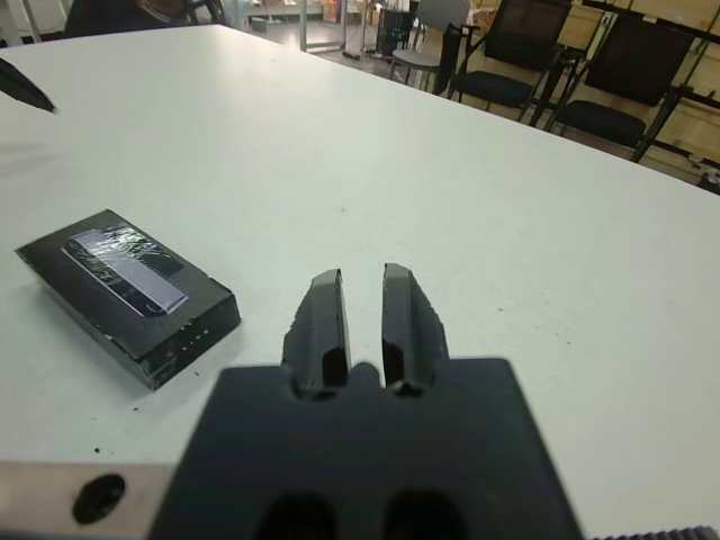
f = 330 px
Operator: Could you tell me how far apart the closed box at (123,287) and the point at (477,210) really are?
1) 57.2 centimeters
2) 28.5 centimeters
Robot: 2
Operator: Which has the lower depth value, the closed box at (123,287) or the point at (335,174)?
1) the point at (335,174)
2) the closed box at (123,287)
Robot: 2
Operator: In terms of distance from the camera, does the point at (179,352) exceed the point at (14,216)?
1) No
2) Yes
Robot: 1
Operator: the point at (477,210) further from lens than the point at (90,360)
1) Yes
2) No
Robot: 1
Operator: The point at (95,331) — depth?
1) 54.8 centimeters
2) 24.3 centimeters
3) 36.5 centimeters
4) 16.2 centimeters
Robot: 4
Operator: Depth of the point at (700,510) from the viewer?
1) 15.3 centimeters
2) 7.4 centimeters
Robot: 1
